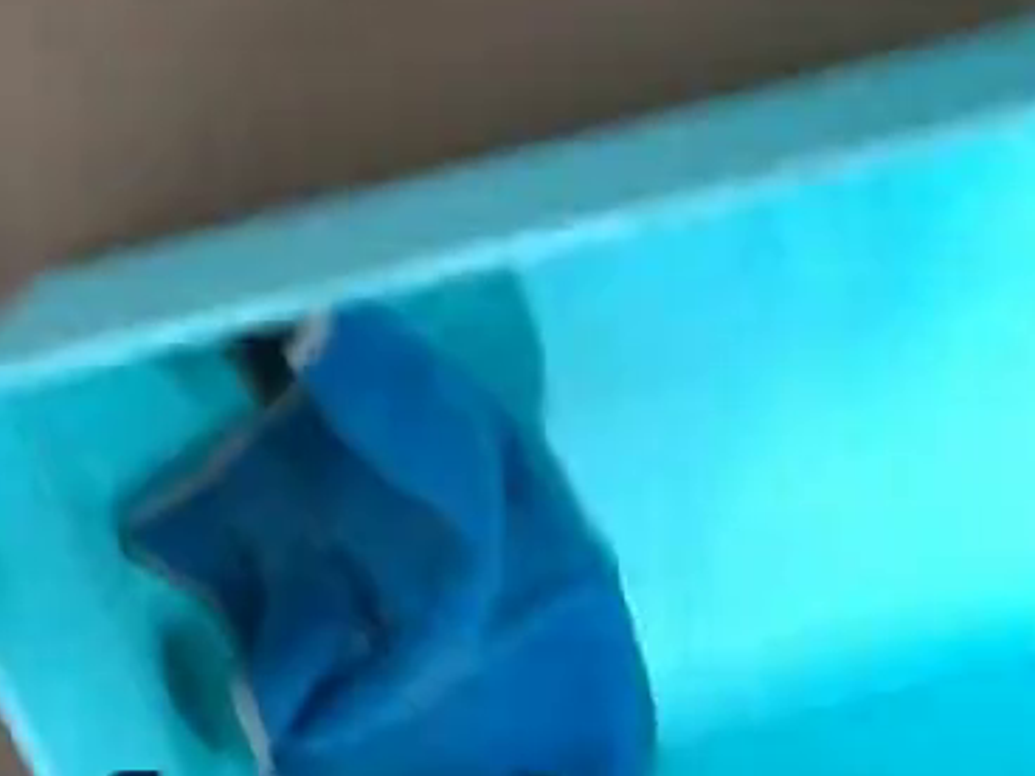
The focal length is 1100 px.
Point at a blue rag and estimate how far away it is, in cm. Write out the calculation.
Position in the image: (409, 580)
Edge pixels: (239, 704), (572, 504)
Span in pixels = sqrt((572 - 239)**2 + (704 - 504)**2) = 388 px
True span ~ 11.3 cm
Distance = focal length * true span / span in pixels = 1100 * 11.3 / 388 = 32.0 cm
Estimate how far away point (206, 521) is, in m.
0.305
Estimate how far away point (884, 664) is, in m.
0.385
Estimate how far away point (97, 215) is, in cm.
29.6
